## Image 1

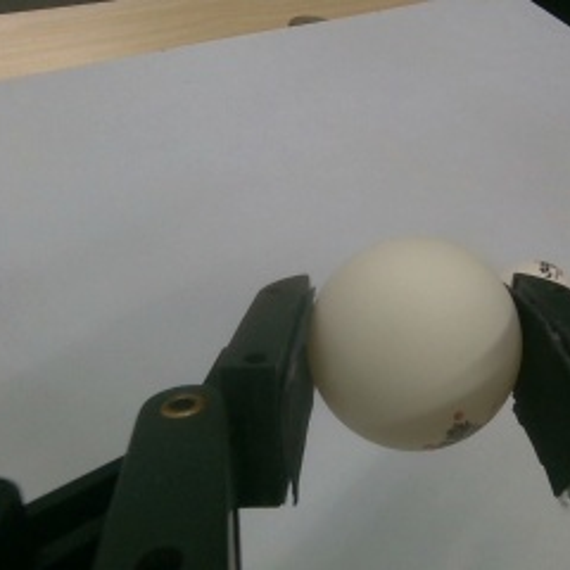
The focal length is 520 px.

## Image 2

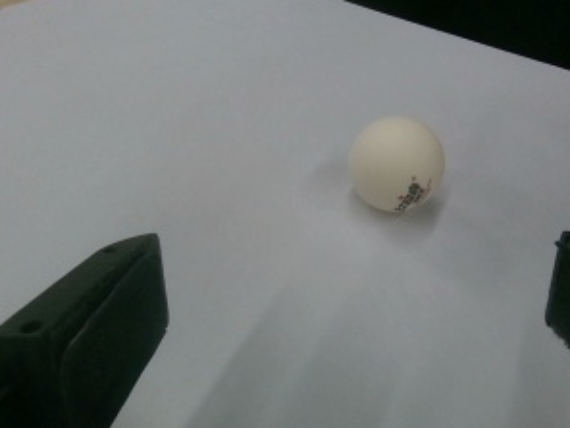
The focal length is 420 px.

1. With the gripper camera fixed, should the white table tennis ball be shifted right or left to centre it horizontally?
left
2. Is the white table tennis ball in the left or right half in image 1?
right
